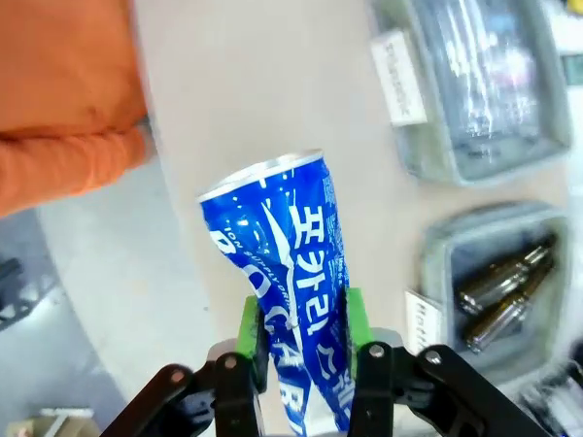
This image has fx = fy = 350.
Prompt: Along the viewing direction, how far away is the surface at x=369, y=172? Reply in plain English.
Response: Its depth is about 17.9in.

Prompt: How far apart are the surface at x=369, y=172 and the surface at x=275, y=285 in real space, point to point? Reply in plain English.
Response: About 14.2in apart.

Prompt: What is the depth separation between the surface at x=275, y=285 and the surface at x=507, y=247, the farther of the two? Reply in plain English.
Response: Around 13.7in deeper.

